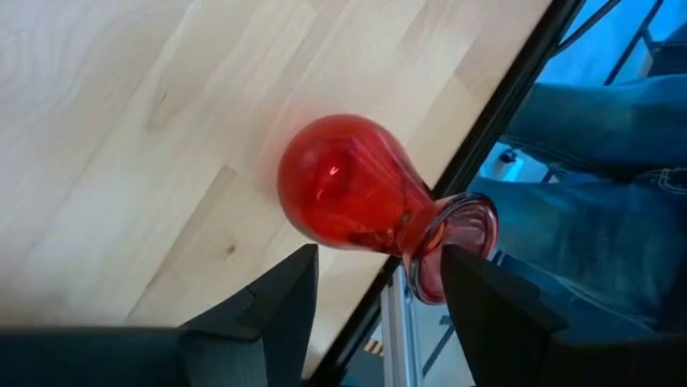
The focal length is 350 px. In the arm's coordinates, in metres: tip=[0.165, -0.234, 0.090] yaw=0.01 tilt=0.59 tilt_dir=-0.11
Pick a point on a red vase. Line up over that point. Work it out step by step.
Red vase: at (359, 204)
Going straight down, the gripper lands at: (265, 173)
Error right in the picture ≈ 0.014 m
Error up in the picture ≈ 0.004 m
Picture right, in the arm's axes = (cos(yaw), sin(yaw)) = (cos(0.01), sin(0.01)) = (1.000, 0.010)
Picture up, in the arm's axes = (-sin(yaw), cos(yaw)) = (-0.010, 1.000)
Move = error right * picture right + error up * picture up = 0.014 * (1.000, 0.010) + 0.004 * (-0.010, 1.000) = (0.014, 0.004) m
New position = tip + move = (0.165, -0.234) + (0.014, 0.004) = (0.179, -0.230) m
Length of the move = sqrt(0.014^2 + 0.004^2) = 0.015 m
Lined up already (within 0.02 m)? 0.015 < 0.02, so yes
